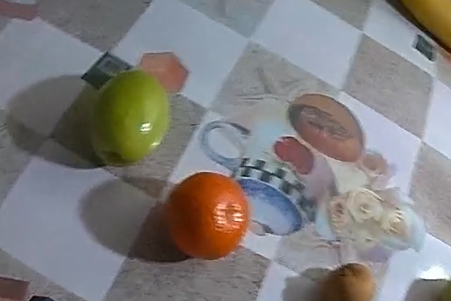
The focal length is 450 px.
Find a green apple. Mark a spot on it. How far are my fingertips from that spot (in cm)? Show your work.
Where the fingertips would meet: pixel (247, 285), depth ~ 13.1 cm
Green apple: pixel (129, 120), depth ~ 19.9 cm
Forward = object depth - fingertip depth = 19.9 - 13.1 = 6.8 cm
Right of the fingertips ~ -5.4 cm
Down from the fingertips ~ -5.6 cm
Total distance = sqrt(forward**2 + right**2 + down**2) = sqrt(6.8**2 + (-5.4)**2 + (-5.6)**2) = 10.3 cm
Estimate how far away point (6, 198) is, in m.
0.199
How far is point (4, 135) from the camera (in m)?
0.210
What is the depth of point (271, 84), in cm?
27.4
